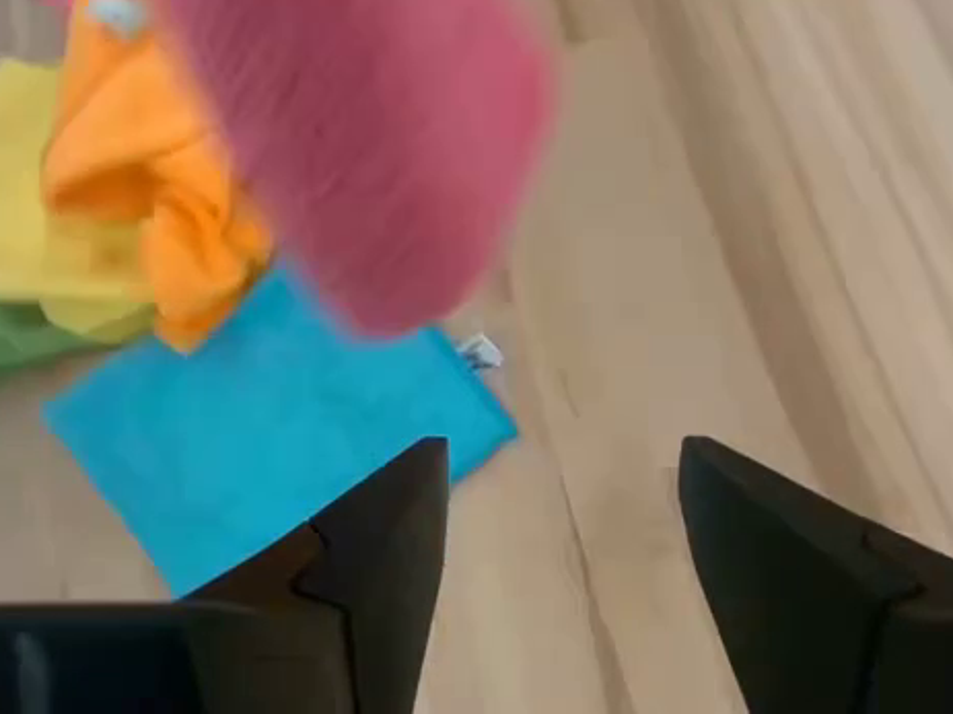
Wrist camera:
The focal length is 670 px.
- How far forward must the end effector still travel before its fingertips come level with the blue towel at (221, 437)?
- 22.0cm
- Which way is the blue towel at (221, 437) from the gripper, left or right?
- left
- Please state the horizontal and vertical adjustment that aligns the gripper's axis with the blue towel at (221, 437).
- left by 16.8cm, then down by 11.5cm
